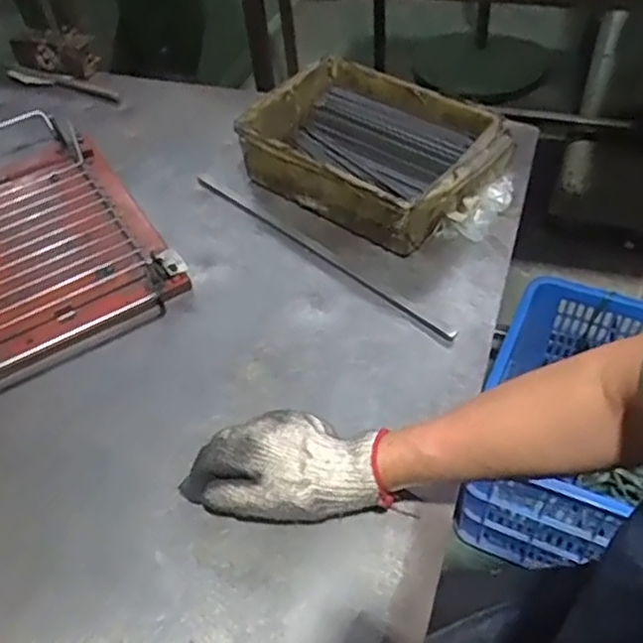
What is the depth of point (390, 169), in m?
0.729
